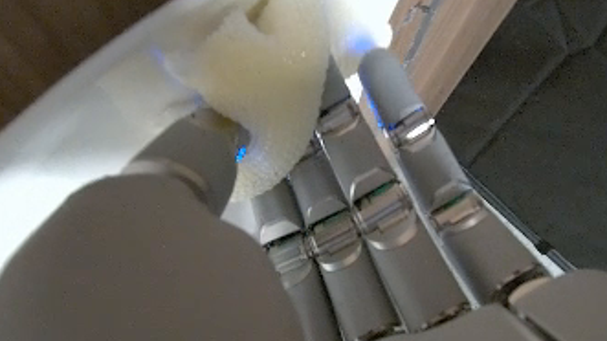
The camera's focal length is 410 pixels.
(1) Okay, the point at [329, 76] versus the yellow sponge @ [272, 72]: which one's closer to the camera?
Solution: the yellow sponge @ [272, 72]
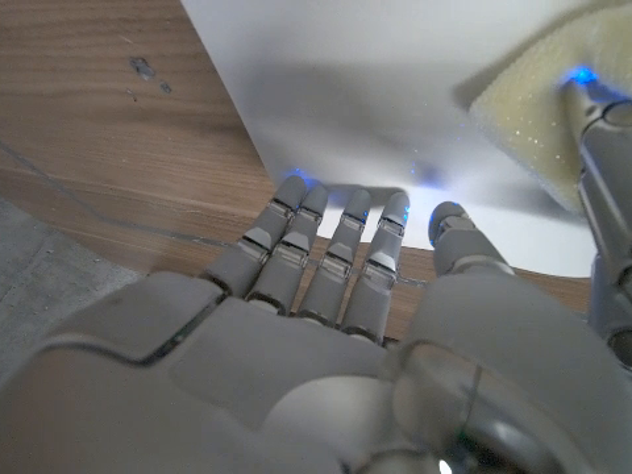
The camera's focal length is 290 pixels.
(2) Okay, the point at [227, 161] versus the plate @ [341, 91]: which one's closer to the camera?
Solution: the plate @ [341, 91]
